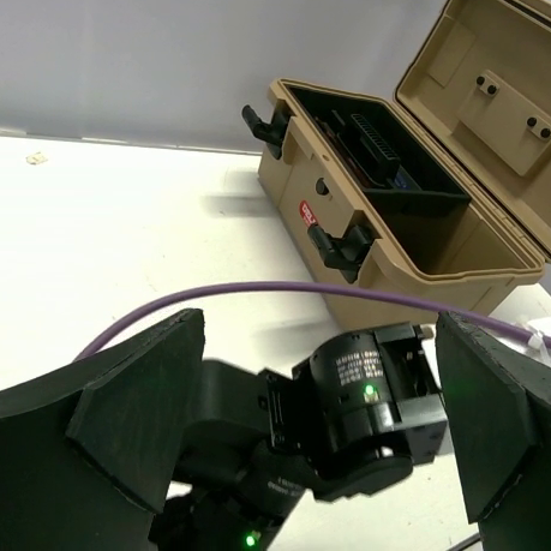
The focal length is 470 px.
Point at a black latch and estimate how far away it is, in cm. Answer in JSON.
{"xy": [345, 253], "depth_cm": 54.9}
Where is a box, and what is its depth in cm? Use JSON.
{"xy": [523, 125], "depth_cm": 66.1}
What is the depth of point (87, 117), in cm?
74.0
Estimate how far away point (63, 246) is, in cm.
56.4
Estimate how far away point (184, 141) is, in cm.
84.5
